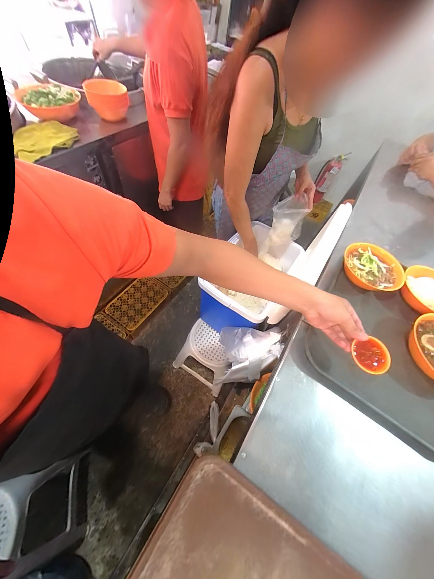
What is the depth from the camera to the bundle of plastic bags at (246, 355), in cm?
70.5
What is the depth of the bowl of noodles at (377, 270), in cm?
56.9
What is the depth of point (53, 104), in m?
0.744
